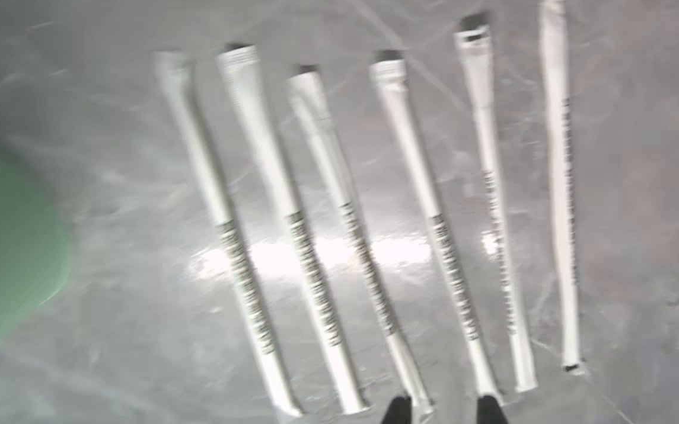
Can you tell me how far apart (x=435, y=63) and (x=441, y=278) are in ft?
0.39

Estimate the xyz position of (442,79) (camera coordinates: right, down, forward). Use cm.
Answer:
(5.3, -6.3, 19.4)

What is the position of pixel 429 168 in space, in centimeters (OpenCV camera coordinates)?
(5.1, -2.3, 21.4)

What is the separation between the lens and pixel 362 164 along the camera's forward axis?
8.66 inches

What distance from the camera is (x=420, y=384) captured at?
0.28m

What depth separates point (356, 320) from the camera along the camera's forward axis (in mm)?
264

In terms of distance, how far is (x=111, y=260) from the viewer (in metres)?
0.27

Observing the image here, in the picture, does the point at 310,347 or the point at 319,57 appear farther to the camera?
the point at 310,347

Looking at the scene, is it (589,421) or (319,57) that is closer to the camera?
(319,57)

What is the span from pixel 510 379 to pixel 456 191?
14.2 centimetres

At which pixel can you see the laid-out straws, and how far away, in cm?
(300,246), 24.6 cm

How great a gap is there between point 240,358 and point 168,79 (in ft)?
0.55

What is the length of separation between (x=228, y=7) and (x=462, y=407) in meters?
0.28

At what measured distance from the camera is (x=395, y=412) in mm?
101

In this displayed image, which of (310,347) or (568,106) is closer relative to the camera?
(568,106)

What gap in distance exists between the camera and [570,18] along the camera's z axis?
170 millimetres

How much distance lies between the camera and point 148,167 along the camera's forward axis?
241mm

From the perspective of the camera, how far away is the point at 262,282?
0.860ft
